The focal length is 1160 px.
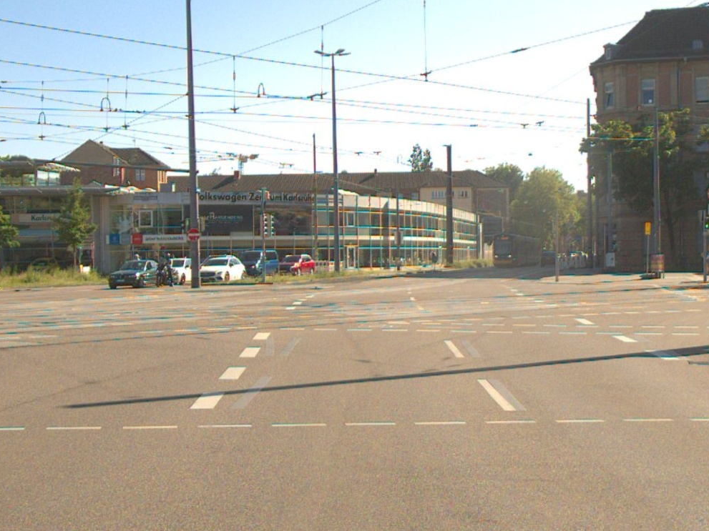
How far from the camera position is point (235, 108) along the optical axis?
33508 millimetres

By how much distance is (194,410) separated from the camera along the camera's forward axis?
12.0 metres

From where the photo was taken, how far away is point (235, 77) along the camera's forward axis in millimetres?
33519

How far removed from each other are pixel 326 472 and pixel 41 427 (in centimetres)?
368

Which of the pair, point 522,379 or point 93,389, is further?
point 522,379

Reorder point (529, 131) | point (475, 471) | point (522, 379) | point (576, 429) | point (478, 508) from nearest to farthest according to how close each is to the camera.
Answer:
point (478, 508)
point (475, 471)
point (576, 429)
point (522, 379)
point (529, 131)

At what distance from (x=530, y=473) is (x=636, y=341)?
42.4 feet

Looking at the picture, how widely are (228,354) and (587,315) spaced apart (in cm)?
1148

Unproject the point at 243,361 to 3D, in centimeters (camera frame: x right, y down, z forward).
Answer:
(-165, 137, 1719)

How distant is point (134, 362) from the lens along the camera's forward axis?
17.1 meters

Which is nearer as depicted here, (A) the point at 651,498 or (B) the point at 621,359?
(A) the point at 651,498

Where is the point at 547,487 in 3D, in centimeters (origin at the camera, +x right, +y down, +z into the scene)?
(132, 145, 788)

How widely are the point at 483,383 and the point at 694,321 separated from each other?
12.5 metres

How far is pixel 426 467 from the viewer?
8.67 m

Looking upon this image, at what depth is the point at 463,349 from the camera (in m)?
19.2

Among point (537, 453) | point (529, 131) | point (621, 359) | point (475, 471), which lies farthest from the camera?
point (529, 131)

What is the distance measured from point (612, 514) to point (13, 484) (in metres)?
4.04

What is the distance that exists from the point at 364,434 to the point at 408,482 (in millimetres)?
2348

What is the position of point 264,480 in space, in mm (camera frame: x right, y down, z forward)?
(-632, 1437, 8086)

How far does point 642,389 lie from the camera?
14027 millimetres

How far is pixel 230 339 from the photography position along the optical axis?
20.7 meters

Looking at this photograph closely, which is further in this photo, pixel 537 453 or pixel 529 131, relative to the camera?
pixel 529 131

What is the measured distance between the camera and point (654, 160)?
7871 centimetres
